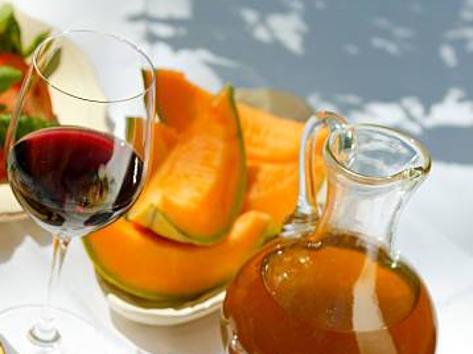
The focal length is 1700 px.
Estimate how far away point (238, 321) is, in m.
1.083
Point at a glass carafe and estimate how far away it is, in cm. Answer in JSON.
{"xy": [338, 287], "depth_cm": 106.1}
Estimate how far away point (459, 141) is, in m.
1.489
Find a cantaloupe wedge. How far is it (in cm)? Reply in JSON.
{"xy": [172, 259], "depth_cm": 116.8}
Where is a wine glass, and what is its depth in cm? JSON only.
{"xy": [74, 184], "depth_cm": 103.6}
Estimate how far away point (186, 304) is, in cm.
117.7
